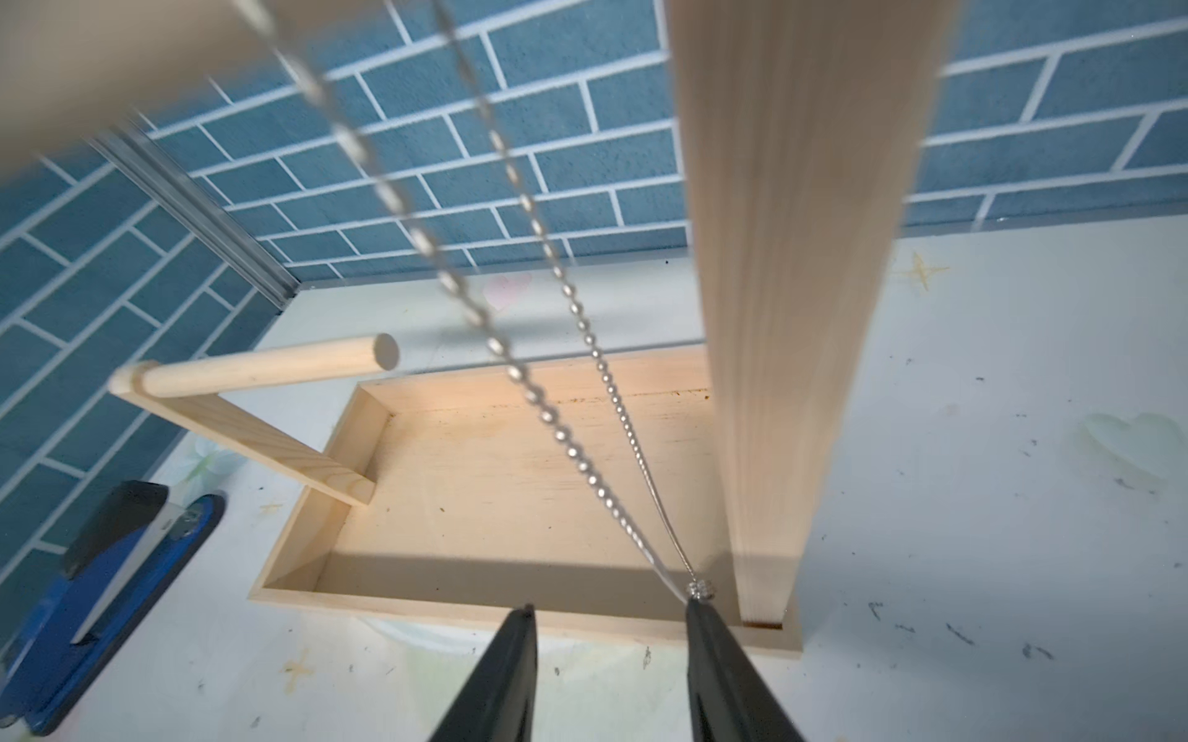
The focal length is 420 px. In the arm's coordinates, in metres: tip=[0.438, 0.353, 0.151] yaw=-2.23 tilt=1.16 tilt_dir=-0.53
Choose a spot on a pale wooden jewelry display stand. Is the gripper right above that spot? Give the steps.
Pale wooden jewelry display stand: pixel (803, 321)
Where the gripper would land: (685, 688)
Gap right in the picture ≈ 0.043 m
Gap up in the picture ≈ 0.013 m
Picture right, in the arm's axes = (cos(yaw), sin(yaw)) = (cos(-2.23), sin(-2.23)) = (-0.612, -0.790)
Picture up, in the arm's axes = (-sin(yaw), cos(yaw)) = (0.790, -0.612)
Move = gap right × picture right + gap up × picture up = 0.043 × (-0.612, -0.790) + 0.013 × (0.790, -0.612) = (-0.016, -0.042) m
New position = tip + move = (0.438, 0.353) + (-0.016, -0.042) = (0.422, 0.311) m
Length of the move = √((-0.016)² + (-0.042)²) = 0.045 m
Lined up (within 0.02 m)? 0.045 ≥ 0.02, so no
